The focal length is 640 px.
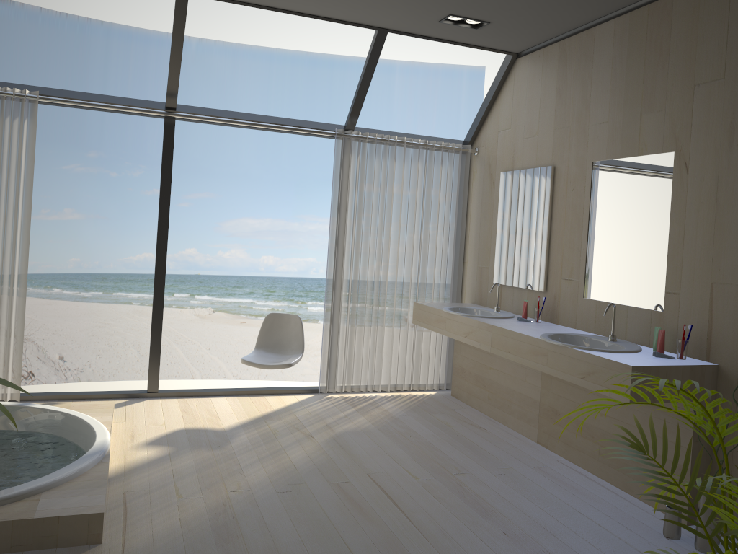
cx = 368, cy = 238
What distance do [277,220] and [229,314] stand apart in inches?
97.1

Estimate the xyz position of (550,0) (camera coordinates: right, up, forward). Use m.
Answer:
(1.08, 1.42, 3.80)

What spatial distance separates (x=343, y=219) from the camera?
16.5 ft

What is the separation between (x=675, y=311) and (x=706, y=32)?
1.45 m

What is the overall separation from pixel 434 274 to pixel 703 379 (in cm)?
249

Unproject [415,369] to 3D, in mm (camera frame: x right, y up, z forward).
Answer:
(387, -1091, 5316)

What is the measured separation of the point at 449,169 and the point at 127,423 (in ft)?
10.2

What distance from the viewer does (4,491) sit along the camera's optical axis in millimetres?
2588

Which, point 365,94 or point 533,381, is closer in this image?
point 533,381

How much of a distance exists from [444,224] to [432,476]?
2.38 m

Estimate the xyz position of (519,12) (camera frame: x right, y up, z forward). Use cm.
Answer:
(95, 143, 403)

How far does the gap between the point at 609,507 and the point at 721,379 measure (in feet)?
2.78

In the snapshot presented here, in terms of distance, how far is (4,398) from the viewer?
4.25 m

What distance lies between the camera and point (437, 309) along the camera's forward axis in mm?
4759

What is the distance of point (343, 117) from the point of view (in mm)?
15303

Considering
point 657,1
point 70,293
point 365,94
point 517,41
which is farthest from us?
point 70,293

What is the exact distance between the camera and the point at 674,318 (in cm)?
337

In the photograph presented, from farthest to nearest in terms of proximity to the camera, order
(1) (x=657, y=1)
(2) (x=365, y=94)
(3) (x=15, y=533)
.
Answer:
(2) (x=365, y=94), (1) (x=657, y=1), (3) (x=15, y=533)

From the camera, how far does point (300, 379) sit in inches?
601

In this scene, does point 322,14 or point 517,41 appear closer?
point 322,14

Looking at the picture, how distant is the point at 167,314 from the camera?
573 inches

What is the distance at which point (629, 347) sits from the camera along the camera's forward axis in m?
3.39

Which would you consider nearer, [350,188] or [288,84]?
[350,188]
